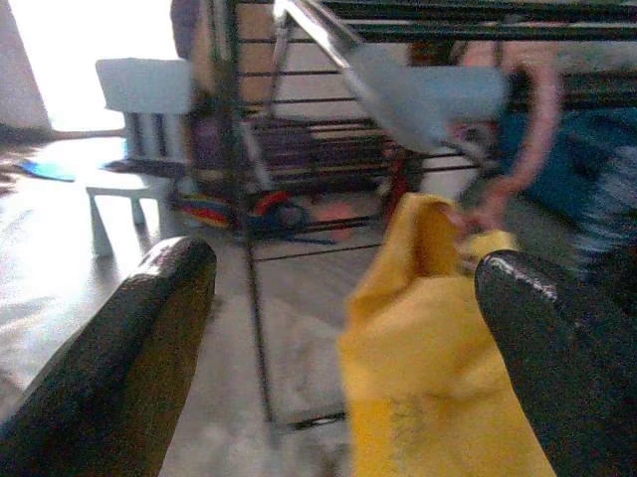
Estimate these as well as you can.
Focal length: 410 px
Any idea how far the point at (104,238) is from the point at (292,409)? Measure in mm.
810 millimeters
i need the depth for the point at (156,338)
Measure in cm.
7 centimeters
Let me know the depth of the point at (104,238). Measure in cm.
125 centimeters
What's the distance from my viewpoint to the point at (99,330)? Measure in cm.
6 centimeters
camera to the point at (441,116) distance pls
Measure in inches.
6 inches
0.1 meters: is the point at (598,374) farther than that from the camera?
no
